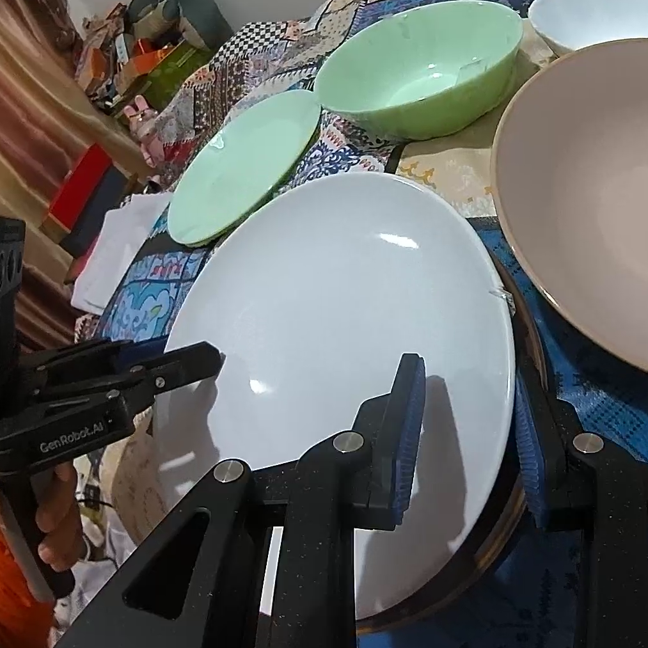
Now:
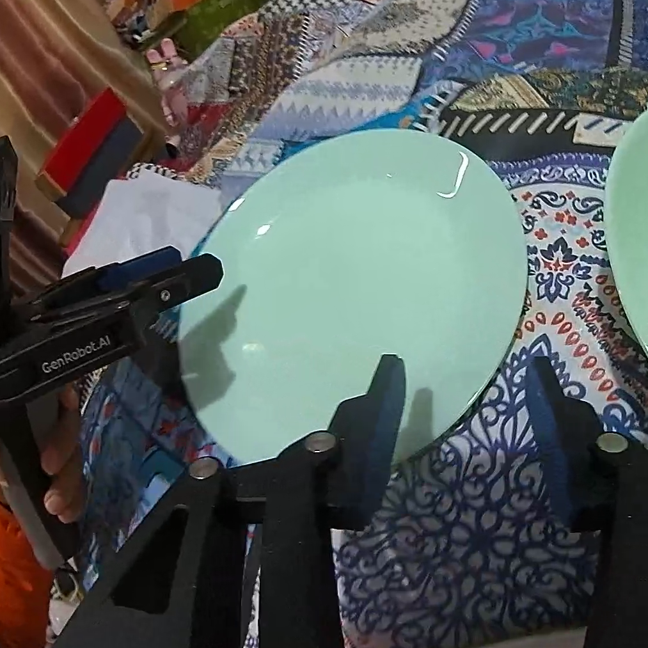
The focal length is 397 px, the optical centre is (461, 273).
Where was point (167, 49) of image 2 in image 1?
[140, 104]
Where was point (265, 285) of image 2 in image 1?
[215, 183]
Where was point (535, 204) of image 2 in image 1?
hidden
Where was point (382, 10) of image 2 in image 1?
[296, 43]
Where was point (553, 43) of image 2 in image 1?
hidden
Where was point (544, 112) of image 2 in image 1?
hidden
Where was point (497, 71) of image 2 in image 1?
hidden
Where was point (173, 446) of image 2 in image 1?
[159, 276]
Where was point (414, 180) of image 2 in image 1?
[285, 113]
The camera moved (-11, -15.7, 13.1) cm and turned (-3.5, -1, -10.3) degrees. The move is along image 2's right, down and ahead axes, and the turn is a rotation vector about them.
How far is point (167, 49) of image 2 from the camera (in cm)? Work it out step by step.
Match in image 1: (140, 104)
Lens distortion: too large to triangulate
Estimated depth ~ 60.9 cm
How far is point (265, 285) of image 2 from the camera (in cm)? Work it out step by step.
Match in image 1: (215, 183)
Lens distortion: too large to triangulate
Estimated depth ~ 19.5 cm
